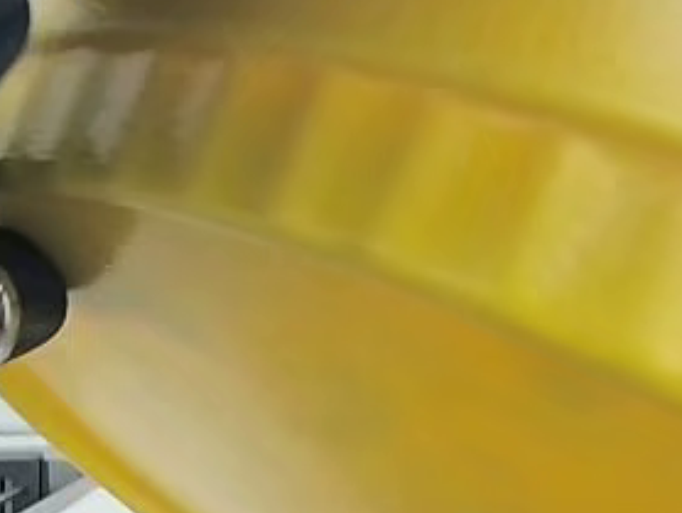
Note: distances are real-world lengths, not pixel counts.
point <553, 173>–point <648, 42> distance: 1.4 centimeters
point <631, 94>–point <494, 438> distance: 4.3 centimeters
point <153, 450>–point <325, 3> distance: 11.5 centimeters
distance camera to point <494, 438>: 9.1 centimeters
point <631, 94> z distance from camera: 6.6 centimeters
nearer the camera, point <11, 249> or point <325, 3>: point <325, 3>
